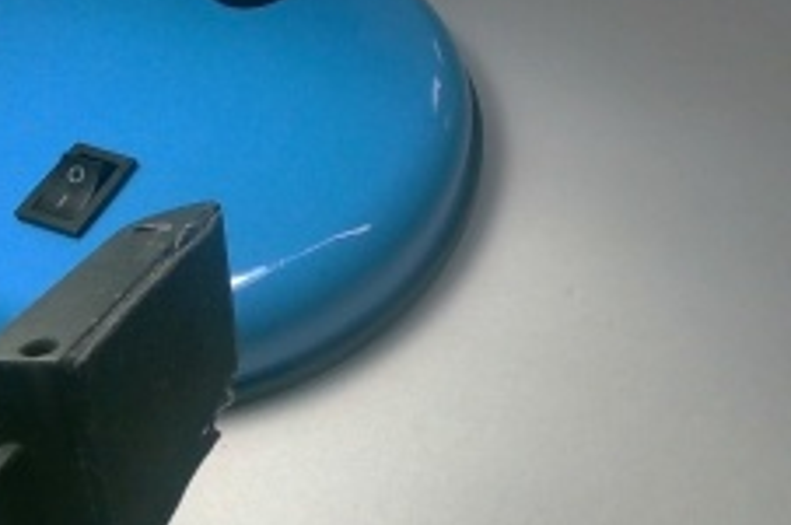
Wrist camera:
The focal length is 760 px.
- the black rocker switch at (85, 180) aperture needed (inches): 0.8
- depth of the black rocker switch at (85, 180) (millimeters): 156
